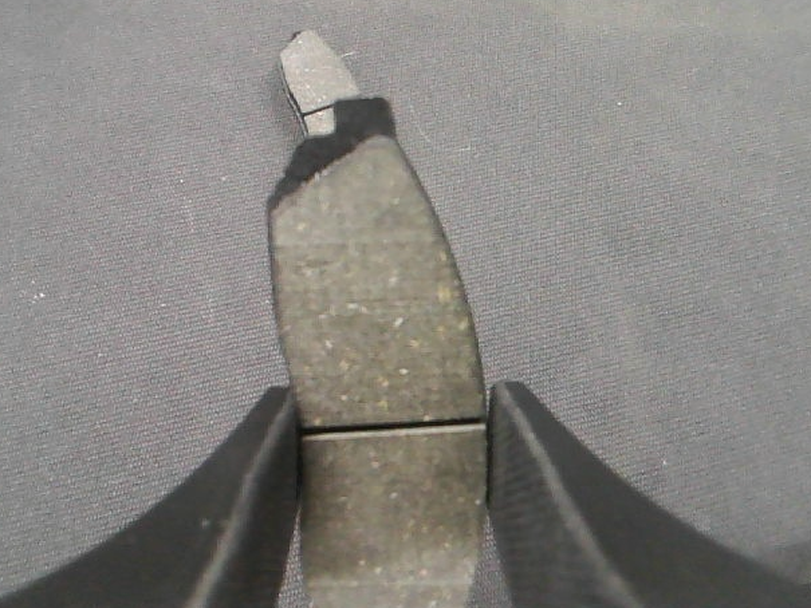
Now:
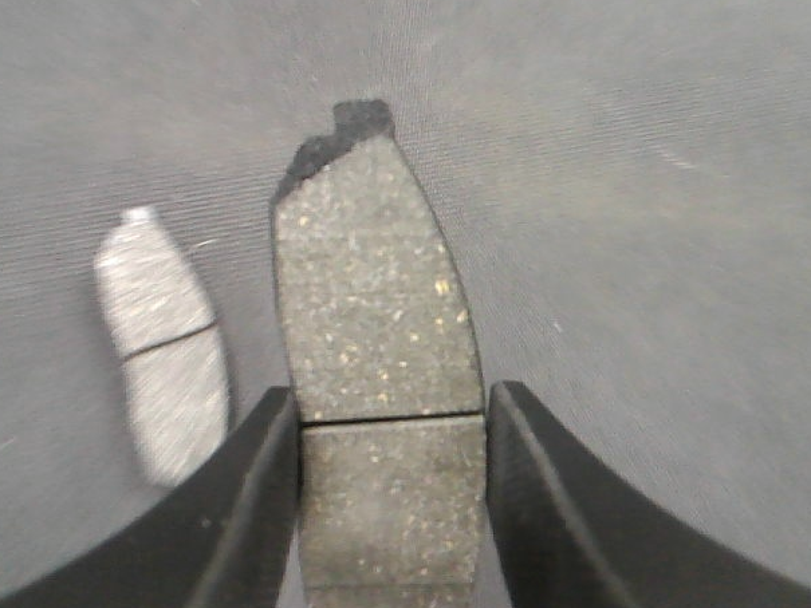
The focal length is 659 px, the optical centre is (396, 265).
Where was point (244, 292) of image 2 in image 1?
[385, 84]
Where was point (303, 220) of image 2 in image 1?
moved
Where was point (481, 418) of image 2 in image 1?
moved
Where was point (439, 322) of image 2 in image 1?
moved
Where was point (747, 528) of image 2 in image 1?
[799, 241]
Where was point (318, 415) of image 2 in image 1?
moved
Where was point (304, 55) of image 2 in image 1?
out of view
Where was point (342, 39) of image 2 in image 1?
out of view
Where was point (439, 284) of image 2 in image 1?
moved
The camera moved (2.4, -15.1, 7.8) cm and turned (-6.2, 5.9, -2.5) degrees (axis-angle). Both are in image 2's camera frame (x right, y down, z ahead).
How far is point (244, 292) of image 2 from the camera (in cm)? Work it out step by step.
Match in image 1: (385, 84)
Lens distortion: small
Without the rotation = (385, 84) rotated by (6.2, -5.9, 2.5) degrees = (325, 1)
Parallax in y = 1 − 292 = -291 px
Pixels from centre = 1 − 265 = -264 px
Depth = (focal length × move down − pixels from centre × move ahead) / parallax = (659 × (-15.1) − (-264) × 7.8) / (-291) = (-9950.9 − (-2059.2)) / (-291) = -7891.7 / (-291) = 27.1 cm
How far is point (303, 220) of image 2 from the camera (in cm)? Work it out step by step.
Match in image 1: it moved, so can't triangulate
Estimated depth ≈ 11.2 cm
